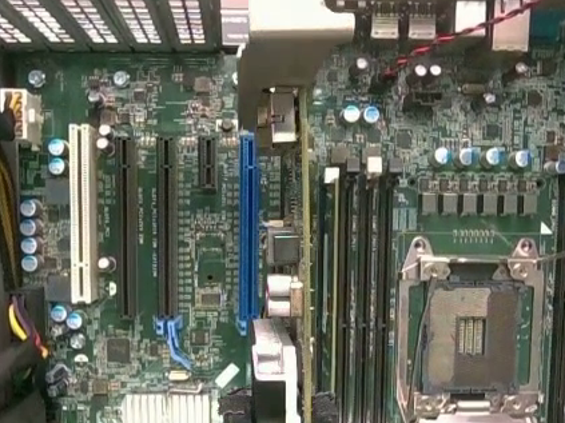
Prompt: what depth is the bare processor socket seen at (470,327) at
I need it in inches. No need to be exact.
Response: Roughly 11 inches

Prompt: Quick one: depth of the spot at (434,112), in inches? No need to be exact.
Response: Roughly 11 inches

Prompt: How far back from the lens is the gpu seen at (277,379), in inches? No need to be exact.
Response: Roughly 5 inches

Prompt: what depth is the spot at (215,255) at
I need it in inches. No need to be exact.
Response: Roughly 10 inches

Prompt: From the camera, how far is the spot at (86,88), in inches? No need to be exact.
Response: Roughly 10 inches

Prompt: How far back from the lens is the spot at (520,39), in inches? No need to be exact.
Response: Roughly 10 inches

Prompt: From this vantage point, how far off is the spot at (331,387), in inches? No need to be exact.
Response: Roughly 11 inches

